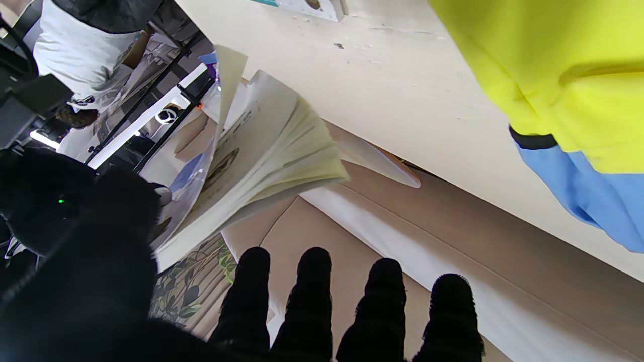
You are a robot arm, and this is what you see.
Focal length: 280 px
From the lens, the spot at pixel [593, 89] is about 12.7 centimeters away.
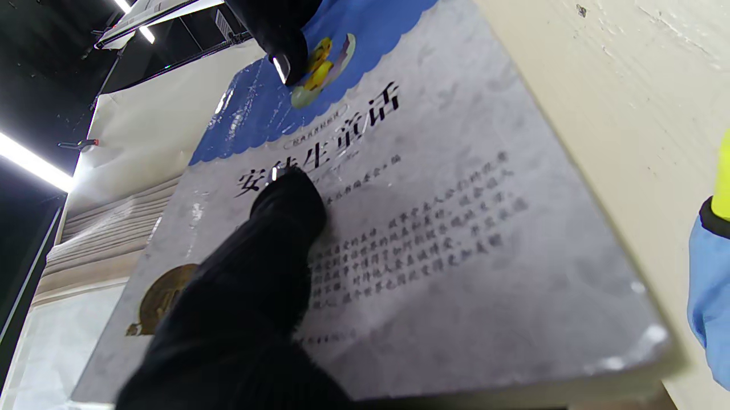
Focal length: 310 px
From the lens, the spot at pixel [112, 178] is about 80.6 centimeters away.
